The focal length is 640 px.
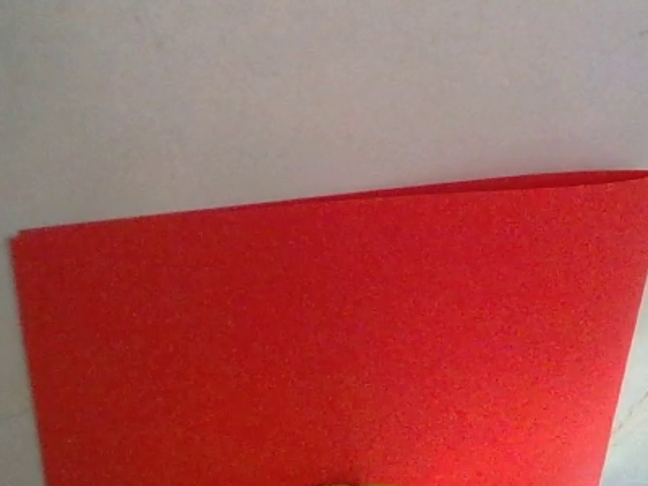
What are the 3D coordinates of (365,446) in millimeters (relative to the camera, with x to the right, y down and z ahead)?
(6, 29, 90)

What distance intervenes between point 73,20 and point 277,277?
1.34 inches

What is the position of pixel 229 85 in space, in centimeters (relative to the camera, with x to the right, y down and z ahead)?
(-1.0, -1.6, 6.7)

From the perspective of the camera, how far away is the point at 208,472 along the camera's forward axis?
0.077 meters

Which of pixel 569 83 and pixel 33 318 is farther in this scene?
pixel 569 83

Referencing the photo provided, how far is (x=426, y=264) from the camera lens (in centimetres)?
8.8

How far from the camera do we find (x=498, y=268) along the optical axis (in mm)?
96

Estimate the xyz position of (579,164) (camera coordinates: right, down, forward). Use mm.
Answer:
(41, -13, 102)

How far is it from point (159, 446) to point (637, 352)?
3.98 inches

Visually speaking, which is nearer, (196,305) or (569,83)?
(196,305)

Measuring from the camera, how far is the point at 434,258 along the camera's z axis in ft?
0.289

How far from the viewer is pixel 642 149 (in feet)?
0.362

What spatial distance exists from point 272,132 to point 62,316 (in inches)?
1.14

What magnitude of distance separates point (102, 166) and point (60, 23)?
13 mm

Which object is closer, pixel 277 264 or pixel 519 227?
pixel 277 264

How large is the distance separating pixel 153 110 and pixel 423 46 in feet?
0.114

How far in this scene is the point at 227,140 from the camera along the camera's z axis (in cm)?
6.8

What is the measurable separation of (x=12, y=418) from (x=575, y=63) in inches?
3.46

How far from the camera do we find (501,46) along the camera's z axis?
0.282 feet

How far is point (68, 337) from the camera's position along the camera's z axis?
0.209ft

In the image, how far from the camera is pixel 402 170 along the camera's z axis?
82 millimetres
